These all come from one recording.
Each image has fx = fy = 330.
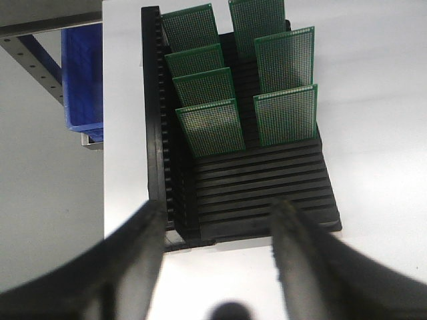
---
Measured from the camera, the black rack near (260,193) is 34.3 cm away.
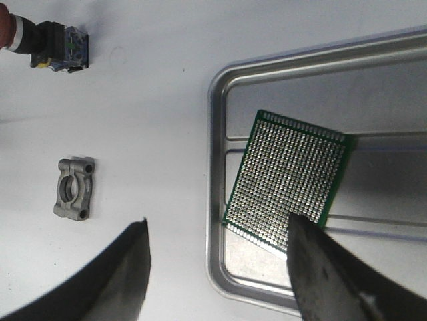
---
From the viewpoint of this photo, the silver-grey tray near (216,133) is 22.3 cm away.
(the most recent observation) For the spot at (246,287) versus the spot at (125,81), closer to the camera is the spot at (246,287).
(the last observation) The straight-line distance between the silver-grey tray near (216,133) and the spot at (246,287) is 10.0 cm.
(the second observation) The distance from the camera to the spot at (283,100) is 20.1 cm.
